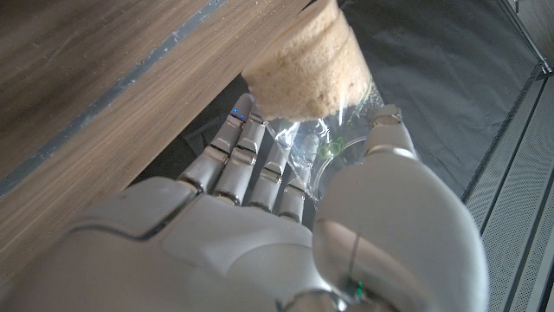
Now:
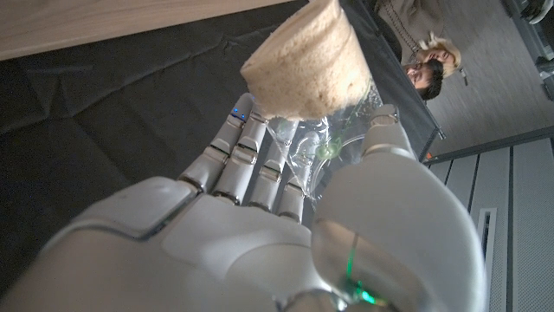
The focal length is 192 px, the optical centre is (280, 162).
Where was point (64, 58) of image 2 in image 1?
[202, 118]
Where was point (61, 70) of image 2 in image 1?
[203, 128]
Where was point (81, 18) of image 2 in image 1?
[215, 87]
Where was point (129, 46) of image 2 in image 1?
[237, 87]
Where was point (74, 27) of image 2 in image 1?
[210, 95]
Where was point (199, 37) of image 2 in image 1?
hidden
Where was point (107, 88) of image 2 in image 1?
hidden
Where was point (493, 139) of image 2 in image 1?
out of view
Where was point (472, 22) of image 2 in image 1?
out of view
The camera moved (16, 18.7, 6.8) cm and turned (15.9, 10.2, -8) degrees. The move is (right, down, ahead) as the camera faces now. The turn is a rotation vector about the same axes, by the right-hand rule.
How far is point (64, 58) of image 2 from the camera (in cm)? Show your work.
In image 1: (202, 118)
Lens distortion: small, but non-square pixels can throw off triangulation
Depth by eye ~ 38.2 cm
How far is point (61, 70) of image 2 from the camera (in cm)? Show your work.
In image 1: (203, 128)
Lens distortion: small, but non-square pixels can throw off triangulation
Depth by eye ~ 37.9 cm
